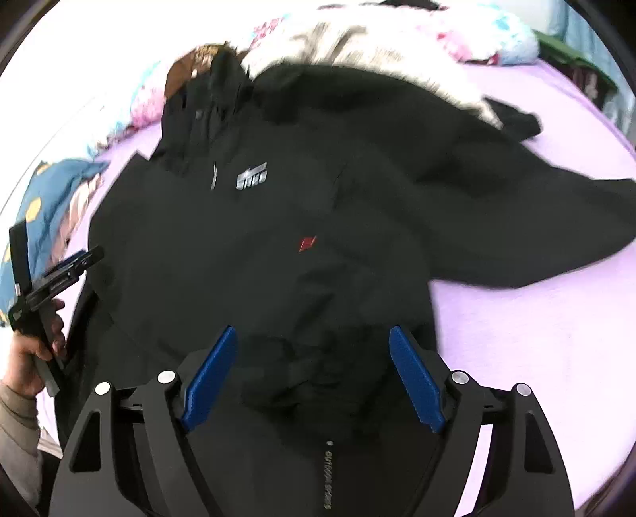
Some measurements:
Tell me the distance from the viewpoint to the jacket seen at column 318, row 222. Answer in a sentence. -> The estimated depth of the jacket seen at column 318, row 222 from the camera is 211 mm.
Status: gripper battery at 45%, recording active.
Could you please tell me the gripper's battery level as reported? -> The gripper battery is at 45%.
distance camera the red tag seen at column 307, row 243
Answer in a sentence. -> The estimated depth of the red tag seen at column 307, row 243 from the camera is 204 mm.
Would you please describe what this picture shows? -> A black jacket with a small red mark on it lies spread out on a light purple surface, with blue-padded gripper jaws in the foreground and a hand holding a black gripper-like device at the left.
Check whether the distance from the camera to the spot at pixel column 243, row 150 is below 770 mm. -> Yes
Roughly how far is the red tag seen at column 307, row 243 from the jacket seen at column 318, row 222 in the actual scene? Answer in a sentence. -> From the red tag seen at column 307, row 243 to the jacket seen at column 318, row 222 it is 22 mm.
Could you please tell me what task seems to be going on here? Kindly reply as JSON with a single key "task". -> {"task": "handling or folding a garment laid out on a bed-like surface"}
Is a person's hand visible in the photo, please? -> Yes, at the left side.
